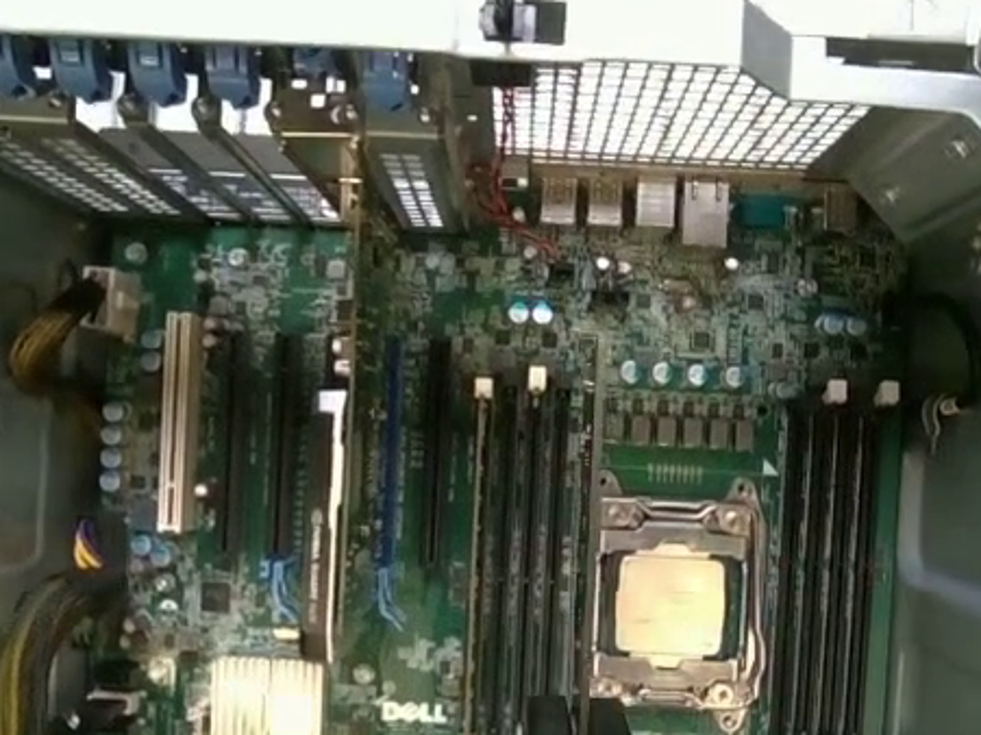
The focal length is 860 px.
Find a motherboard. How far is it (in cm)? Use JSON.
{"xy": [431, 483], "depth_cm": 34.4}
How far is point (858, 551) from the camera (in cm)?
34.4
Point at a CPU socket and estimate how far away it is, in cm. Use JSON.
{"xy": [677, 614], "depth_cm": 34.0}
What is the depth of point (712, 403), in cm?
34.4
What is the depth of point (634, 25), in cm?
19.2
